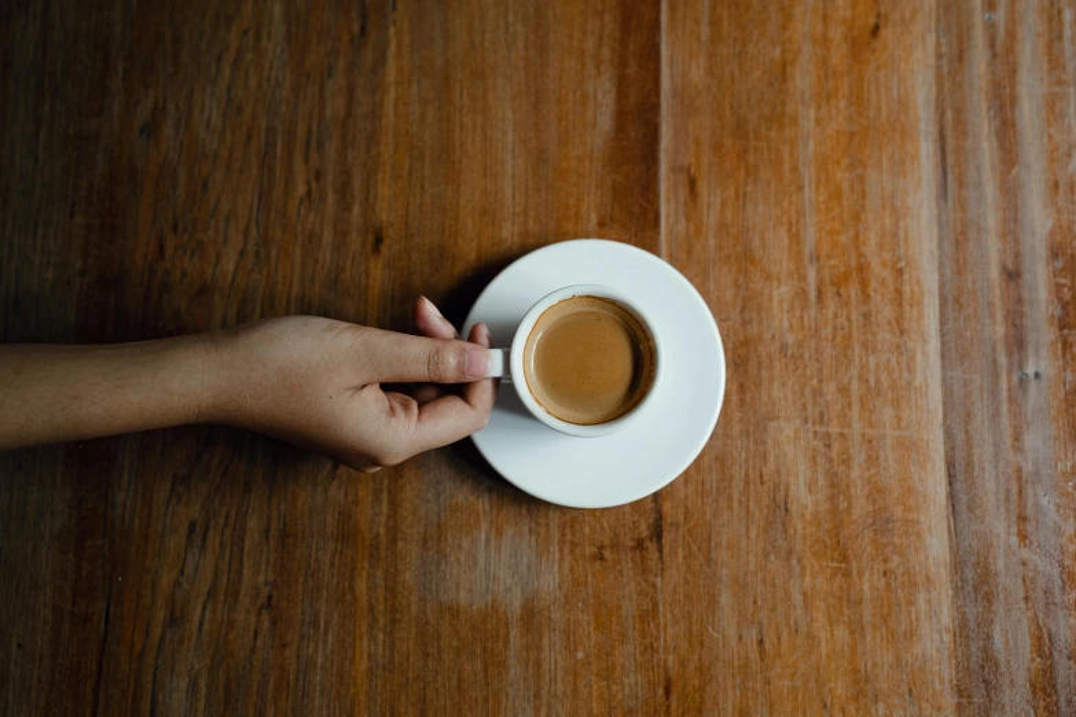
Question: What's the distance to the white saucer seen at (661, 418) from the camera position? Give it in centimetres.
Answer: 48.7 centimetres

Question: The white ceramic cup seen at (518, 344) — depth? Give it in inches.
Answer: 18.1 inches

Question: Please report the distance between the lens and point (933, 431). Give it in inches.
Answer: 20.8 inches

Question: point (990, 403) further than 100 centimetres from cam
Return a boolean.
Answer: false

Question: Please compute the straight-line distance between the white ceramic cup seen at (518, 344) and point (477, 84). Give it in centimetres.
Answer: 17.8 centimetres

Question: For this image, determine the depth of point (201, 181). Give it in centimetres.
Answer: 54.0 centimetres

